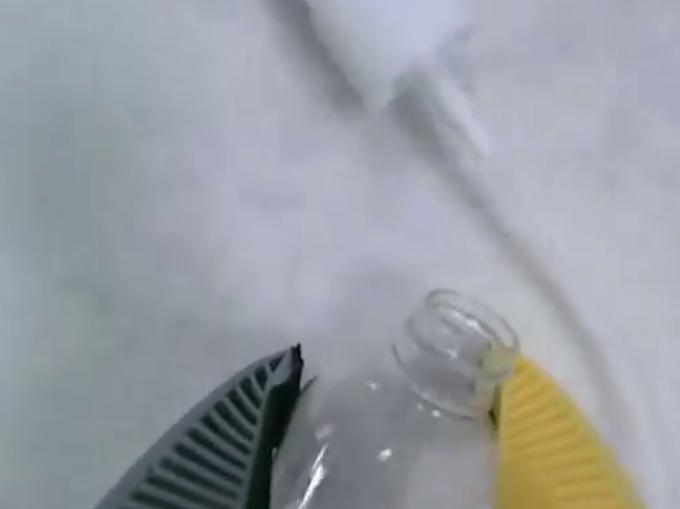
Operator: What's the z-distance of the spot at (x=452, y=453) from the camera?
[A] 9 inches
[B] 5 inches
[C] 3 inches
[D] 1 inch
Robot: B
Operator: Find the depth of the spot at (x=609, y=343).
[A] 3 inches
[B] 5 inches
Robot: B
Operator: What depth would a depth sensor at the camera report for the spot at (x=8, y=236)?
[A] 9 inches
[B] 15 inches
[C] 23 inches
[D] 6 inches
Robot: D
